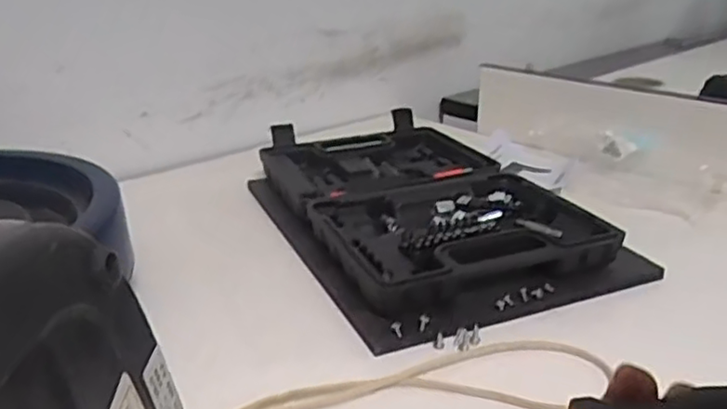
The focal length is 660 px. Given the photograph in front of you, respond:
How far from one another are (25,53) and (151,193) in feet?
0.624

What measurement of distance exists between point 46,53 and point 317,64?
1.107 feet

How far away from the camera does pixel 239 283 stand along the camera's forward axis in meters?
0.537

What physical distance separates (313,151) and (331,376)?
0.351 m

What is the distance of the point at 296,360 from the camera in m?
0.439

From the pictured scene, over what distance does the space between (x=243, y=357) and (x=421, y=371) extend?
0.403 ft

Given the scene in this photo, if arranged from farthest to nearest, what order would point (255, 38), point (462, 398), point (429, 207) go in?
point (255, 38) > point (429, 207) > point (462, 398)

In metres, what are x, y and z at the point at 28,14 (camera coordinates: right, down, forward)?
(-0.321, -0.182, 0.635)

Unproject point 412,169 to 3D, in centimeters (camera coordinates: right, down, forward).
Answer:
(5.1, -3.7, 69.9)

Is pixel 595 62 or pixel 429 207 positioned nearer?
pixel 429 207

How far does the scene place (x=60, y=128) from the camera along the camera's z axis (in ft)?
2.239

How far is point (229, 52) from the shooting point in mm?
809

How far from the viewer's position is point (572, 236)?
0.527 m

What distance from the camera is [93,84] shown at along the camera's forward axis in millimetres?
691

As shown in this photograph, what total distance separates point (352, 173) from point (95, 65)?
0.288 meters

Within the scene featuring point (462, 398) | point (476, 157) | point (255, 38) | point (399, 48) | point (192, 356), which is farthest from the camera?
point (399, 48)

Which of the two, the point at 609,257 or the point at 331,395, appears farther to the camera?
the point at 609,257

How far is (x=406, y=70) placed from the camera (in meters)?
1.039

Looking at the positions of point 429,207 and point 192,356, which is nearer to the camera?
point 192,356

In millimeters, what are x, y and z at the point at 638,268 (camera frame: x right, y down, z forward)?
(214, 50, 517)

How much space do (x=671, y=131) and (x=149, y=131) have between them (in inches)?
22.37

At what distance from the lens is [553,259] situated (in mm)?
486

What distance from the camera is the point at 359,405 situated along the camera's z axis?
390 mm
